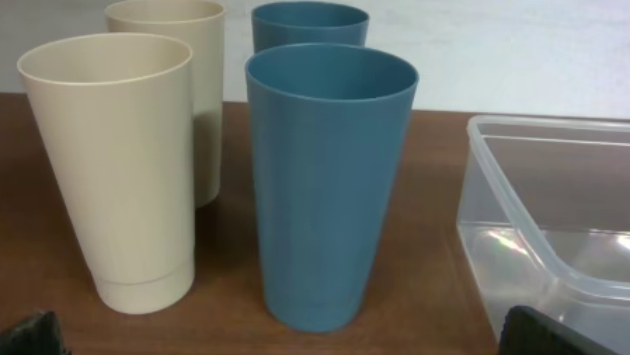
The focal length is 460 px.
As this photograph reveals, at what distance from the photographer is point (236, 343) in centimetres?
28.7

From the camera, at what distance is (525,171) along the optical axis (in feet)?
1.243

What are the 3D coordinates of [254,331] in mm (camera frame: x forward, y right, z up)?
(296, -40, -101)

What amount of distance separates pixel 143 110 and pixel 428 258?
25.0 cm

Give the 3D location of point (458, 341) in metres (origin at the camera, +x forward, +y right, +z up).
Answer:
(0.303, 0.093, -0.107)

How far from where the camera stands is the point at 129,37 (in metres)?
0.276

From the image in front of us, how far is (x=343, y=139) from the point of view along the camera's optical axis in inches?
8.33

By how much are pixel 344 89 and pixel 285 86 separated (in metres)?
0.037

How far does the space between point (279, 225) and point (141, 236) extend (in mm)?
84

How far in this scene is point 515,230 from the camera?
0.259 meters

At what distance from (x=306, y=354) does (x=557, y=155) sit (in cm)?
25.0

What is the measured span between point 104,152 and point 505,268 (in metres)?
0.248

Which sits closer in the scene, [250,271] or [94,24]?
[250,271]

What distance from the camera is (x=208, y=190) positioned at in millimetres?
405

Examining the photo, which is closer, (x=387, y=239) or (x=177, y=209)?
(x=177, y=209)

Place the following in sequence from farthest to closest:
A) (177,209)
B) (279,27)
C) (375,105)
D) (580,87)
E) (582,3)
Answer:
(580,87) → (582,3) → (279,27) → (177,209) → (375,105)

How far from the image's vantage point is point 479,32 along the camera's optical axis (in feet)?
1.902

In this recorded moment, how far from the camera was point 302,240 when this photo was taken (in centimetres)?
25.3

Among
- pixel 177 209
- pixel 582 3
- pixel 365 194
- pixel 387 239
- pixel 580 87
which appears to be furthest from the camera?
pixel 580 87

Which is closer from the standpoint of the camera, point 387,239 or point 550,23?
point 387,239

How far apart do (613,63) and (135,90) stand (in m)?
0.620

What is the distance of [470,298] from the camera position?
1.105ft

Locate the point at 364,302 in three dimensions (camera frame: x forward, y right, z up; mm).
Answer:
(325, 34, -88)
